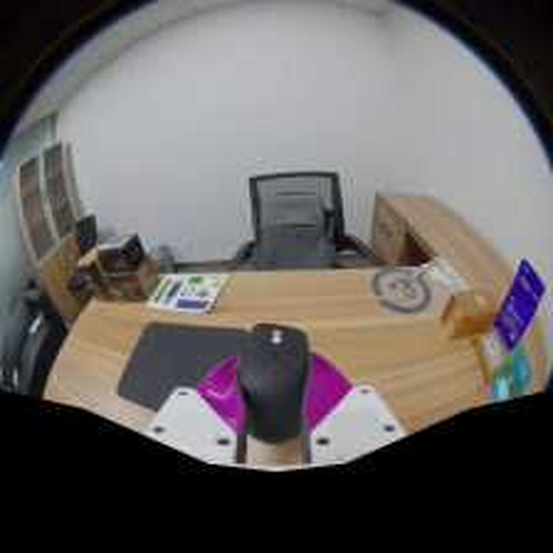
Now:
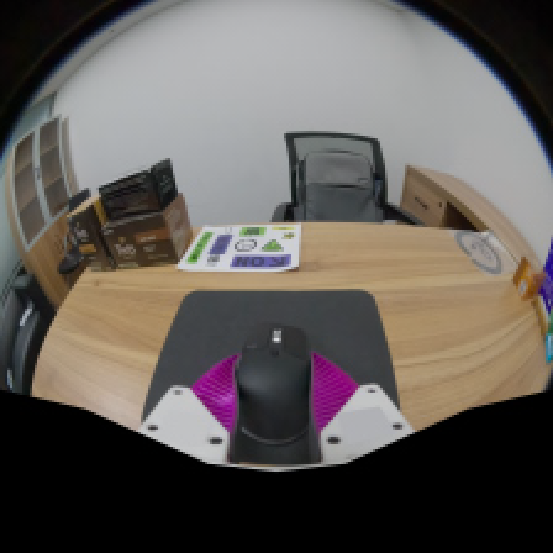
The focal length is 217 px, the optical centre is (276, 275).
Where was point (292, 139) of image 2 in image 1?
[255, 183]
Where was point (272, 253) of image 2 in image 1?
[200, 298]
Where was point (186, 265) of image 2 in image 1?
[151, 303]
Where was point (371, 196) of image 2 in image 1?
[323, 232]
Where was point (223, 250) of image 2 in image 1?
[174, 294]
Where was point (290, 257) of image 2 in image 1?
[208, 303]
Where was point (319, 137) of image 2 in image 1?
[280, 178]
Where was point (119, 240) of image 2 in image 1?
[112, 285]
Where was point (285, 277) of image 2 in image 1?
[203, 317]
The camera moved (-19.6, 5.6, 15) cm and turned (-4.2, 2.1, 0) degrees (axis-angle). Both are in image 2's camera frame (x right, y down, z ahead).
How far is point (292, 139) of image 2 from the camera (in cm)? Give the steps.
In image 1: (255, 183)
Lens distortion: too large to triangulate
Estimated depth ≈ 75.6 cm
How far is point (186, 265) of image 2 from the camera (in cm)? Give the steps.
In image 1: (151, 303)
Lens distortion: too large to triangulate
Estimated depth ≈ 34.1 cm
